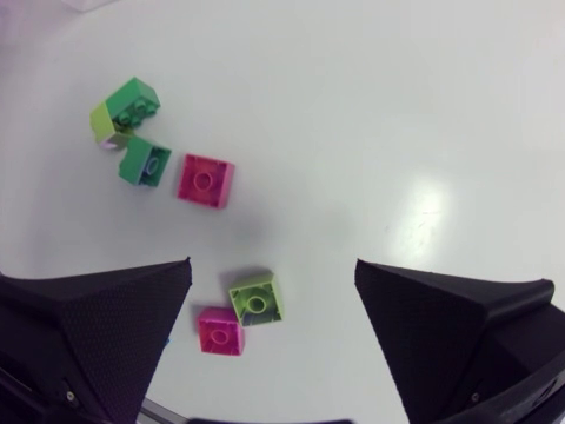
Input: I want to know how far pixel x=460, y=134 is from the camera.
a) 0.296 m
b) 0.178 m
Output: b)
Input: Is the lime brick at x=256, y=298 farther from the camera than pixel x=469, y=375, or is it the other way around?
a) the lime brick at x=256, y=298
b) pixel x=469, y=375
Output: a)
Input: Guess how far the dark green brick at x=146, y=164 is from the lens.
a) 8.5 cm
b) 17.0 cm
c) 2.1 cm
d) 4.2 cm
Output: b)
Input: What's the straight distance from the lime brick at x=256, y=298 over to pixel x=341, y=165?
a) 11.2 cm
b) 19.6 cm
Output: a)
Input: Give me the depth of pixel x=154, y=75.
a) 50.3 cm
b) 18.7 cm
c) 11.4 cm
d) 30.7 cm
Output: b)
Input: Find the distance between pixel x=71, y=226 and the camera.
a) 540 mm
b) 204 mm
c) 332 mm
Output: b)
